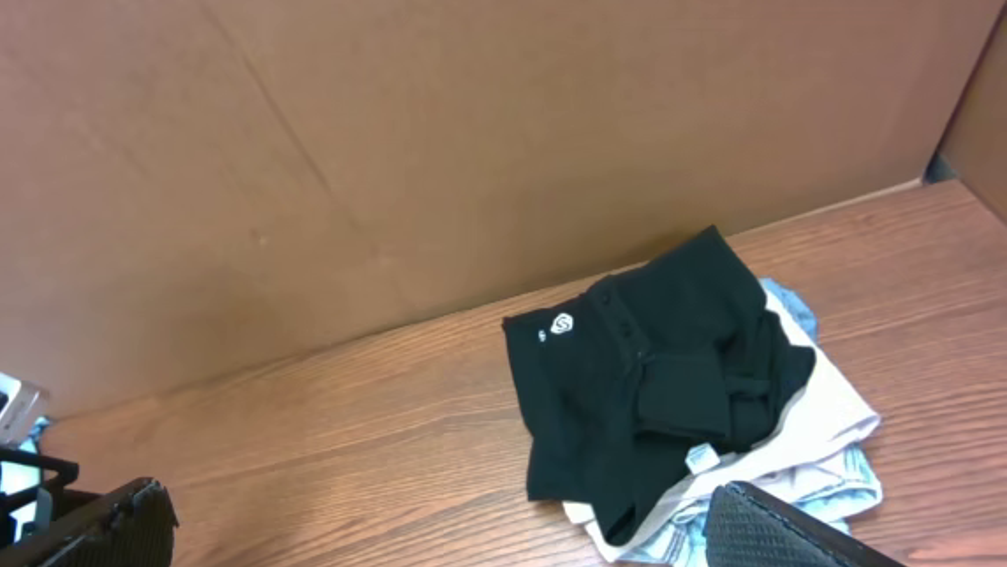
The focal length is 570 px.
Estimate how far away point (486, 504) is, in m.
0.624
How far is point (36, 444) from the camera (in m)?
0.916
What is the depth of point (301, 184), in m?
0.585
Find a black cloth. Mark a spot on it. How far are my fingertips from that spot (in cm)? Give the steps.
Where the fingertips would meet: at (437, 510), depth: about 9.5 cm
Black cloth: at (673, 372), depth: about 46.9 cm
Forward = object depth - fingertip depth = 46.9 - 9.5 = 37.4 cm
Right of the fingertips: about 19.4 cm
Down from the fingertips: about 2.4 cm
Distance = sqrt(forward^2 + right^2 + down^2) = sqrt(37.4^2 + 19.4^2 + 2.4^2) = 42.2 cm
